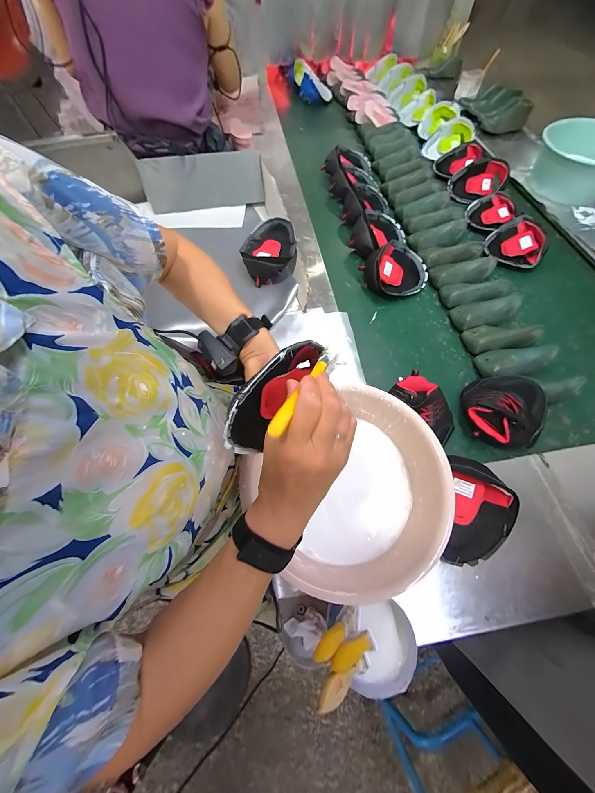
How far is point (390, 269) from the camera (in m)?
0.691
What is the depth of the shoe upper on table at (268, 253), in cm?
72.0
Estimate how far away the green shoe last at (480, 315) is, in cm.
68.2
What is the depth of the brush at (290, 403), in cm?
24.1
